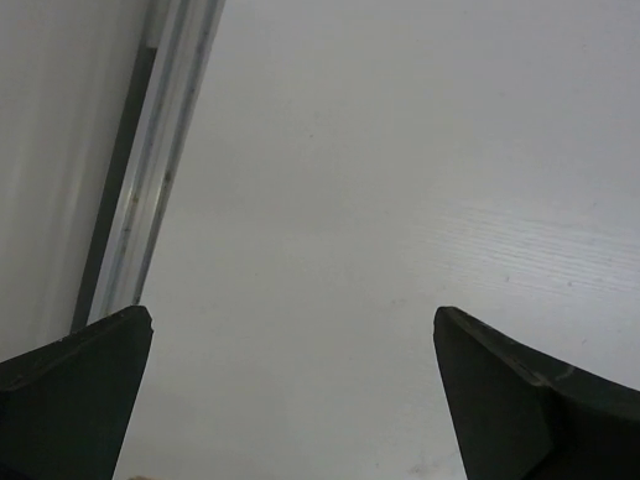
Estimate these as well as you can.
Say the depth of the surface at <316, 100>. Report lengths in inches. 16.1 inches
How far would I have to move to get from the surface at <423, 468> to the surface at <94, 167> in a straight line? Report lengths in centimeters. 37.6 centimeters
